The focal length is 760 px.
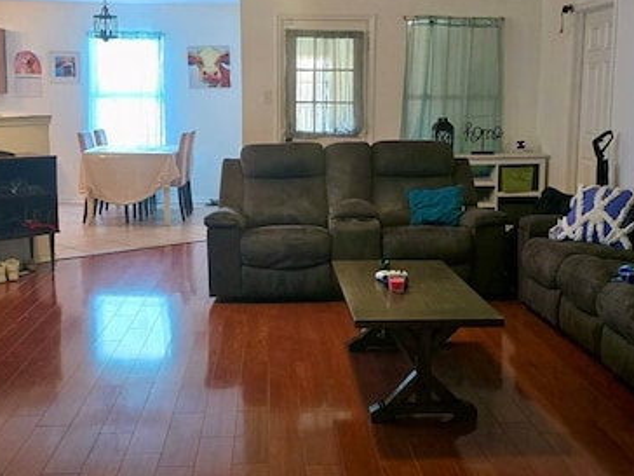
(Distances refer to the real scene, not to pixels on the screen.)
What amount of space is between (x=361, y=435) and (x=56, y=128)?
23.5 feet

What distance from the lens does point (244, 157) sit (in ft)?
18.2

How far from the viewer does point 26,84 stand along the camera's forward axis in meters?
8.93

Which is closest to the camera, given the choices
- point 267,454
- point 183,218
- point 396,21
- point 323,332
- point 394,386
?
point 267,454

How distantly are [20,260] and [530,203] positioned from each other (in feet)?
14.0

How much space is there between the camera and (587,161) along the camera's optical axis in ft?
19.9

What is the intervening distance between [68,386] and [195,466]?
1.05 metres

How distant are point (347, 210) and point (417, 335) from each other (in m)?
2.09

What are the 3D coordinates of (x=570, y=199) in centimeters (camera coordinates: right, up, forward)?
(174, 27, 526)

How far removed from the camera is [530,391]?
3.50 m

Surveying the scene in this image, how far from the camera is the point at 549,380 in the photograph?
3.62 m

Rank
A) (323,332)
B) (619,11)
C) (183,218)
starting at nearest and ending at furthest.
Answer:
(323,332)
(619,11)
(183,218)

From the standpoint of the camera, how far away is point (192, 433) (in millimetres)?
3028

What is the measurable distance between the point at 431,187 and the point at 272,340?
6.47 feet

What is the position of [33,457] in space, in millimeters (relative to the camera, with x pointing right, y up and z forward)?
(-1038, -803, 2826)

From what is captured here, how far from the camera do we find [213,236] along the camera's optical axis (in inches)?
194

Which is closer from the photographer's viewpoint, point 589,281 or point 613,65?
point 589,281

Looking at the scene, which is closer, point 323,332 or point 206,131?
point 323,332

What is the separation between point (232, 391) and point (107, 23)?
636 cm

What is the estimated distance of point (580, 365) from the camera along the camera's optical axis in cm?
383

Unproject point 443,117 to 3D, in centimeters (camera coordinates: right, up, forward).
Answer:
(113, 107, 678)

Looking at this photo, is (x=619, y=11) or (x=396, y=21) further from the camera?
(x=396, y=21)

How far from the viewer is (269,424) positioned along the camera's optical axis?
3104 mm
